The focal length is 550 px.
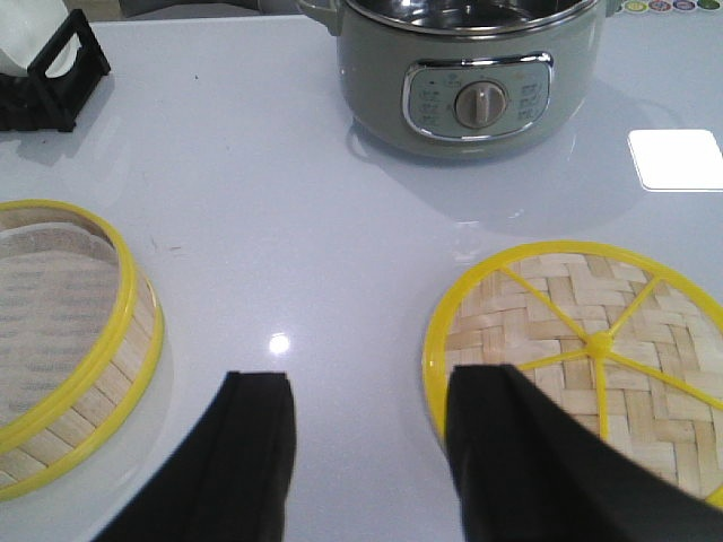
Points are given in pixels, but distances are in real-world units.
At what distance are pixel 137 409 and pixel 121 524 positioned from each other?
36.5cm

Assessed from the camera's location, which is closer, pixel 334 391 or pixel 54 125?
pixel 334 391

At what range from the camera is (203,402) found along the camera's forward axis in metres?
0.40

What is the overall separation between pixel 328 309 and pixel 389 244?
8.3cm

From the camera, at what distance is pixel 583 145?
0.54 m

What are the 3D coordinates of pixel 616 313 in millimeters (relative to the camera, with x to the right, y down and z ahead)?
(177, 38, 384)

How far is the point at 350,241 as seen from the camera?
0.49 meters

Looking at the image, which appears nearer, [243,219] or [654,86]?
[243,219]

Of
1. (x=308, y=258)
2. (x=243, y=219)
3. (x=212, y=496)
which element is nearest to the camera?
(x=212, y=496)

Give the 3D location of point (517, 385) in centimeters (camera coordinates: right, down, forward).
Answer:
(2.9, 2.3, 10.1)

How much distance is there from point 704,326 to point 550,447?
1.211 ft

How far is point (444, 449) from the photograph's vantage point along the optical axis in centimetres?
36.7

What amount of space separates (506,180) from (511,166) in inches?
0.75

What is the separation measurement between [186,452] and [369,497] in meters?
0.30

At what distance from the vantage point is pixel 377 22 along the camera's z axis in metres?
0.45

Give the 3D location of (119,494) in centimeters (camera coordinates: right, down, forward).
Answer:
(-15.6, 15.5, 36.8)

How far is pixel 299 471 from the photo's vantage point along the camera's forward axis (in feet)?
1.21

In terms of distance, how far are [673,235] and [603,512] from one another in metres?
0.47

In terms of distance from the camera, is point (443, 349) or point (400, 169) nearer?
point (443, 349)

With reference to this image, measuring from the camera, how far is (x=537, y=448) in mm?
86

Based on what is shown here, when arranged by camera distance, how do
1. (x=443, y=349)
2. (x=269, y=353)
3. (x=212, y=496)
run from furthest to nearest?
(x=269, y=353) → (x=443, y=349) → (x=212, y=496)

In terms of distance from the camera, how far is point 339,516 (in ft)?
1.15

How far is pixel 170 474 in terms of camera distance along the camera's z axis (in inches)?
3.17
